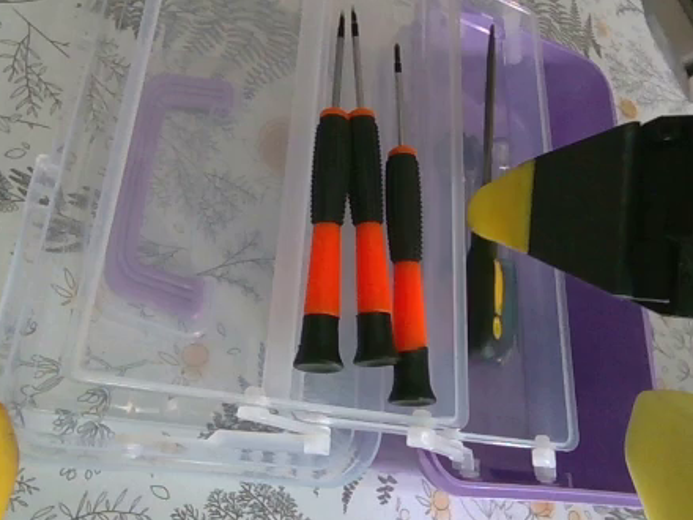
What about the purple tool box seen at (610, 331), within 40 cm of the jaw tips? yes
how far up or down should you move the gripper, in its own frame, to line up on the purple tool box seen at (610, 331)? down by 13.9 cm
